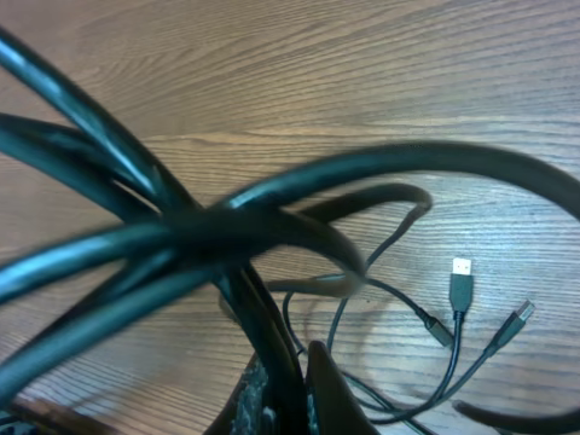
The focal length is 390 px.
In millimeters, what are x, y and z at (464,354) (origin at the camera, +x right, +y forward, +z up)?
(134, 296, -105)

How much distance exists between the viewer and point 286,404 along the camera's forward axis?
68 mm

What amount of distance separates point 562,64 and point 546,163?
0.283 feet

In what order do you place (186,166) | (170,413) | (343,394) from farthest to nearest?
(186,166) → (170,413) → (343,394)

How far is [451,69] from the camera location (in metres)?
0.34

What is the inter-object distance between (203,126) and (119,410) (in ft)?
1.12

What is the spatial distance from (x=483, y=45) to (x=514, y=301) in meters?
0.22

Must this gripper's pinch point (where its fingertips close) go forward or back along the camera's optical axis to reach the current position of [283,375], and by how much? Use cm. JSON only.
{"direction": "back", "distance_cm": 2.1}

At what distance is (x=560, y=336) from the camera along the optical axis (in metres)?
0.27

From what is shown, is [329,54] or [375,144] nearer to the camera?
[375,144]

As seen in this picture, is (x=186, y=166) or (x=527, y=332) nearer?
(x=527, y=332)

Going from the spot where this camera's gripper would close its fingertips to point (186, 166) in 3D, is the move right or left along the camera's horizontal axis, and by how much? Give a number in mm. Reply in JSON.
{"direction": "left", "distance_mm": 126}

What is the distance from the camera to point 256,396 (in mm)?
66

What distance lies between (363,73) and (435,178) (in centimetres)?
13.2

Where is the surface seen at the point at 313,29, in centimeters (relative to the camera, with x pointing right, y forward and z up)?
(2.6, 42.2, 20.4)

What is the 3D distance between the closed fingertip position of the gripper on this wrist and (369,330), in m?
0.26

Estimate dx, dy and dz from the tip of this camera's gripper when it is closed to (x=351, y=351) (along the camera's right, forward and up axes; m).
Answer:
(0.050, 0.243, -0.081)

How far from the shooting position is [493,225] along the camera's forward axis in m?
0.30

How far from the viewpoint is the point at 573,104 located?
291 millimetres

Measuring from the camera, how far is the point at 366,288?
1.121 feet

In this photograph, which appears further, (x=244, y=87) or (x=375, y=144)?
(x=244, y=87)

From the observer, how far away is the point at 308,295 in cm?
36.7

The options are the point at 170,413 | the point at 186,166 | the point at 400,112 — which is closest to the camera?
the point at 400,112

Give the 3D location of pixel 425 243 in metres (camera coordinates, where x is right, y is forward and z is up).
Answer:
(0.114, 0.325, -0.022)

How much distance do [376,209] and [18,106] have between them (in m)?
0.67

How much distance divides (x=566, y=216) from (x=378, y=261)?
0.477 feet

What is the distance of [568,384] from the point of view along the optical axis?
262 mm
